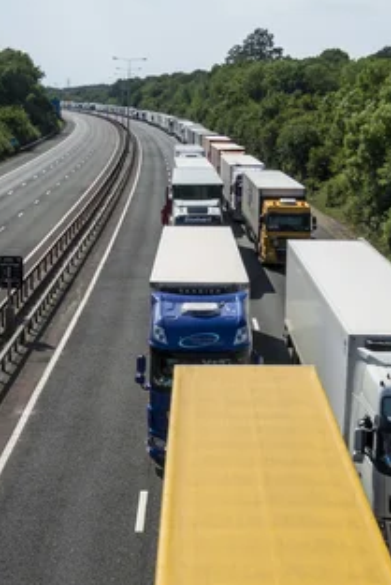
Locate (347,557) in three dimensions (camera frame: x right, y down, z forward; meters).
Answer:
(1.76, 3.09, 9.84)

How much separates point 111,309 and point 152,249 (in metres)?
13.2

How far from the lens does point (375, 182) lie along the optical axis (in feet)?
160

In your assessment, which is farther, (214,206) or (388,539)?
(214,206)

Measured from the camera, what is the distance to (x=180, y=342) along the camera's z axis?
1820 centimetres

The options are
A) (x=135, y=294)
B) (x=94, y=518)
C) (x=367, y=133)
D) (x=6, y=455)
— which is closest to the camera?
(x=94, y=518)

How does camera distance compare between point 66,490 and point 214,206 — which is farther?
point 214,206

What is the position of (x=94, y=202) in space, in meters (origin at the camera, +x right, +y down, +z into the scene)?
(-6.40, -5.66, 56.33)

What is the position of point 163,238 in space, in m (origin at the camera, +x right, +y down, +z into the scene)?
(-0.93, -1.59, 26.02)

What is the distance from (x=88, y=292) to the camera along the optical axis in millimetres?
36216

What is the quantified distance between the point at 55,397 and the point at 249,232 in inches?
1020

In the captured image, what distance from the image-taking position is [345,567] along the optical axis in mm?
9644

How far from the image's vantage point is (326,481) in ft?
38.8

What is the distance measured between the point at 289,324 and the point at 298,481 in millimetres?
13557

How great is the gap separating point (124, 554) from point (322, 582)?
266 inches

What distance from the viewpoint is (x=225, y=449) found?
1290 cm

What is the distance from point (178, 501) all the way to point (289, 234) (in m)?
29.3

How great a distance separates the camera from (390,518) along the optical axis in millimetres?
14012

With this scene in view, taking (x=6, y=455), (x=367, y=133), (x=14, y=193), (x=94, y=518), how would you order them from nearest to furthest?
(x=94, y=518)
(x=6, y=455)
(x=367, y=133)
(x=14, y=193)

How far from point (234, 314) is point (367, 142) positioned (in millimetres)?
32823

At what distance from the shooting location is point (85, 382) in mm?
24700

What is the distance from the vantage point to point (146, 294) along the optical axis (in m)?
35.9

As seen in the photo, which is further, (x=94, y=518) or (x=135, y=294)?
(x=135, y=294)
